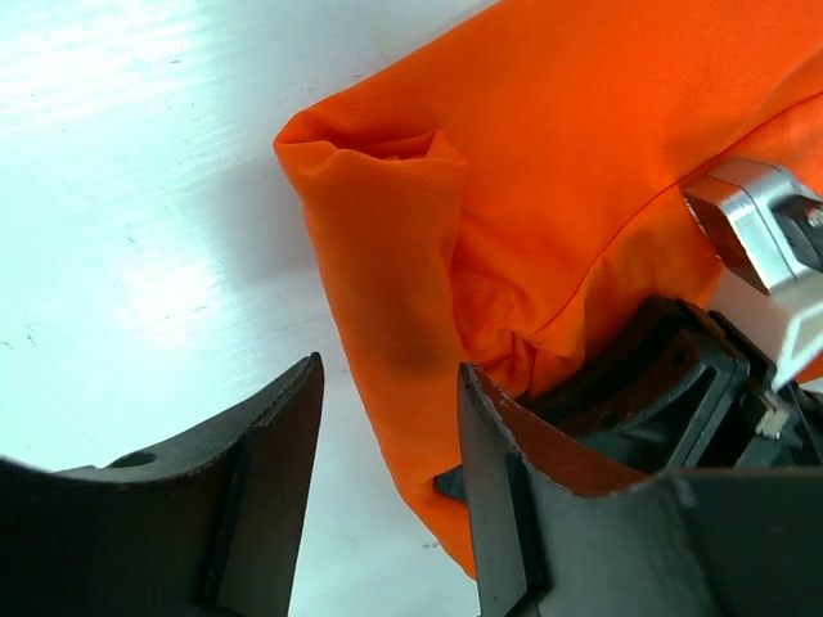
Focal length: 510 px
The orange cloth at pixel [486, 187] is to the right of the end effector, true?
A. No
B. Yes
B.
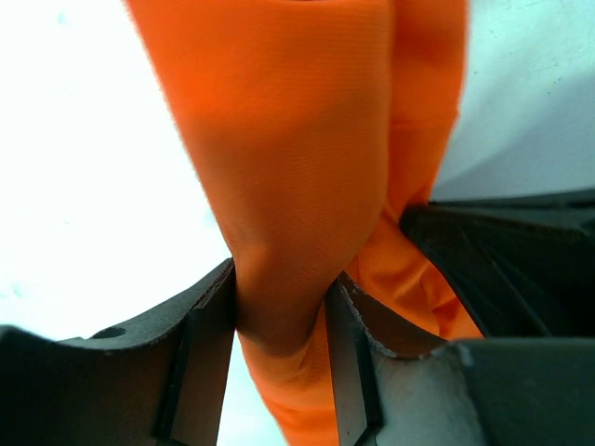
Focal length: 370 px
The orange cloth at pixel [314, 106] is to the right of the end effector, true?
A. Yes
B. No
A.
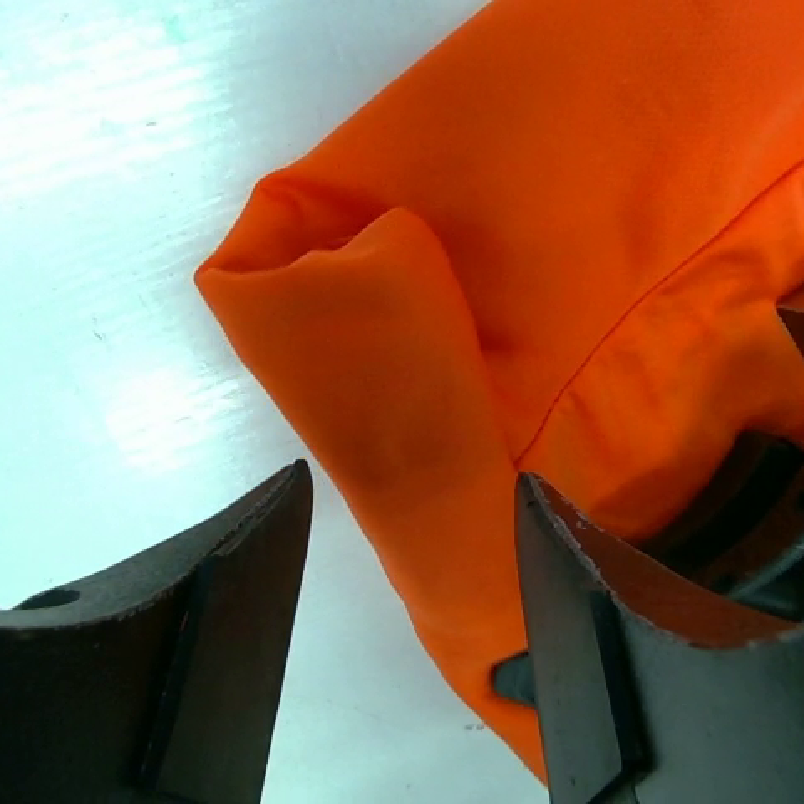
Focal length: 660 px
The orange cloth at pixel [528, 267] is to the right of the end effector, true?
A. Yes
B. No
A.
